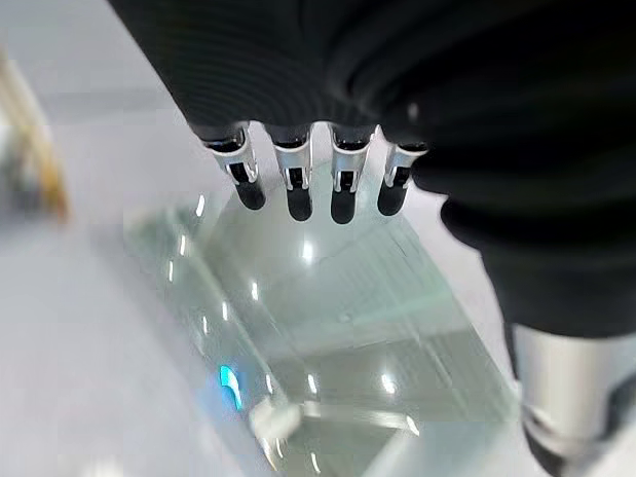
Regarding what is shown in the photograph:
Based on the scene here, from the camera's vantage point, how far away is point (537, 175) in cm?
6.0

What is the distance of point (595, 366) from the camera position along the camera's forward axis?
15.6cm

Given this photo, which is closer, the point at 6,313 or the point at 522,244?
the point at 522,244

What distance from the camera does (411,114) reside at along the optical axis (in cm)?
6.8

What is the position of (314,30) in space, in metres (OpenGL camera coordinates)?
(-0.001, 0.059, -0.096)

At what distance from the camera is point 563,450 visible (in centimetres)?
23.0

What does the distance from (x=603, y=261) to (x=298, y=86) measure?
104mm

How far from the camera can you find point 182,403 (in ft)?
1.450

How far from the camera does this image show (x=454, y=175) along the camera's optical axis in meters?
0.104

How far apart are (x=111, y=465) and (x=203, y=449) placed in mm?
109

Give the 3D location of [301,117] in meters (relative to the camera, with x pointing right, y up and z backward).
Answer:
(-0.007, 0.050, -0.138)

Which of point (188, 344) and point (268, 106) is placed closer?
point (268, 106)

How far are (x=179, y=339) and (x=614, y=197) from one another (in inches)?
20.00

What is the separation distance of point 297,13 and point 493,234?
94 mm

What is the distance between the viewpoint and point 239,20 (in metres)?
0.097

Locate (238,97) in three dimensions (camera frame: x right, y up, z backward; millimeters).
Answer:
(-30, 54, -128)

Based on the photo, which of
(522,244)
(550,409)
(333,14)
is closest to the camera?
(333,14)

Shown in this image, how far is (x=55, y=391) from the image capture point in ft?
1.232

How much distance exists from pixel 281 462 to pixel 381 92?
22.40 inches

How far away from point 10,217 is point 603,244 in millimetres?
555

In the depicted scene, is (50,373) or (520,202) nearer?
(520,202)

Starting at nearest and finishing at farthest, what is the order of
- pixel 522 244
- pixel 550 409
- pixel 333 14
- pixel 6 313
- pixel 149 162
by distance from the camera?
pixel 333 14, pixel 522 244, pixel 550 409, pixel 6 313, pixel 149 162

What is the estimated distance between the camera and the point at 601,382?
16.9 cm
